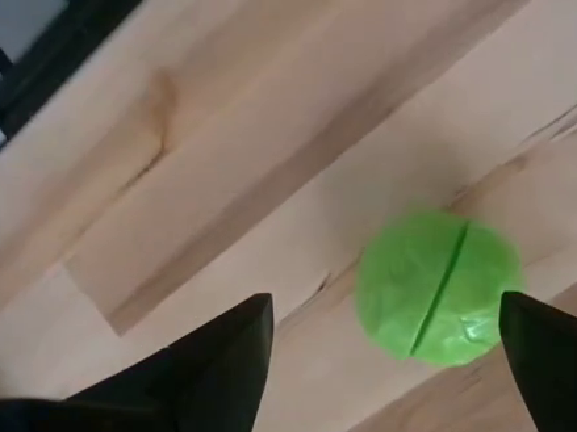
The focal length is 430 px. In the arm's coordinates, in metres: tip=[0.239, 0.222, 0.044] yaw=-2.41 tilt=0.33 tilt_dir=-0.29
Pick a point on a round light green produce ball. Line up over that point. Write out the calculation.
Round light green produce ball: at (439, 289)
Going straight down, the gripper lands at: (396, 297)
Error right in the picture ≈ 0.012 m
Error up in the picture ≈ 0.003 m
Picture right, in the arm's axes = (cos(yaw), sin(yaw)) = (cos(-2.41), sin(-2.41)) = (-0.744, -0.668)
Picture up, in the arm's axes = (-sin(yaw), cos(yaw)) = (0.668, -0.744)
Move = error right * picture right + error up * picture up = 0.012 * (-0.744, -0.668) + 0.003 * (0.668, -0.744) = (-0.007, -0.010) m
Target = tip + move = (0.239, 0.222) + (-0.007, -0.010) = (0.232, 0.212) m
Length of the move = sqrt((-0.007)^2 + (-0.010)^2) = 0.012 m
Lined up already (within 0.02 m)? 0.012 < 0.02, so yes
